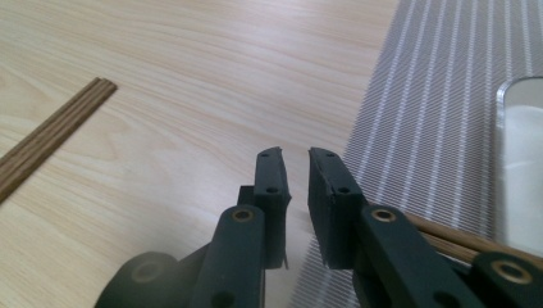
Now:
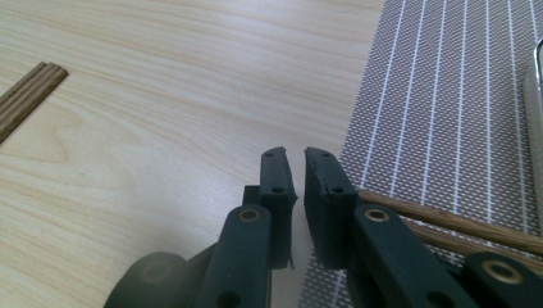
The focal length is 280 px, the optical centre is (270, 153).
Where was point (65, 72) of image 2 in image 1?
[115, 87]
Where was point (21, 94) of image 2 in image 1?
[80, 103]
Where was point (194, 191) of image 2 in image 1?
[218, 189]
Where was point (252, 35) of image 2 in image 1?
[271, 64]
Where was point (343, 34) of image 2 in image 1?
[347, 67]
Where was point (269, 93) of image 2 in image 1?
[283, 113]
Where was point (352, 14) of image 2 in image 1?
[356, 51]
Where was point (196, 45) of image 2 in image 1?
[224, 70]
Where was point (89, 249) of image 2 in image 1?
[133, 229]
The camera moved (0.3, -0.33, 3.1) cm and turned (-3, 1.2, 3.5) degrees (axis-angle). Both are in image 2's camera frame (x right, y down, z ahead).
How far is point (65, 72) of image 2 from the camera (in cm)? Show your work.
In image 1: (115, 87)
Lens distortion: small
With the camera's turn undone = (115, 87) rotated by (3, -1.2, -3.5) degrees = (101, 80)
Parallax in x = 101 - 65 = 36 px
Pixels from centre = 101 - 270 = -169 px
Depth = (focal length * move right - pixels from centre * move ahead) / parallax = (280 * 0.3 - (-169) * 3.1) / 36 = (84 - (-523.9)) / 36 = 607.9 / 36 = 16.9 cm
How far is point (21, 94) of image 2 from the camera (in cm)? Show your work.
In image 1: (80, 103)
Lens distortion: small
With the camera's turn undone = (80, 103) rotated by (3, -1.2, -3.5) degrees = (66, 99)
Parallax in x = 66 - 21 = 45 px
Pixels from centre = 66 - 270 = -204 px
Depth = (focal length * move right - pixels from centre * move ahead) / parallax = (280 * 0.3 - (-204) * 3.1) / 45 = (84 - (-632.4)) / 45 = 716.4 / 45 = 15.9 cm
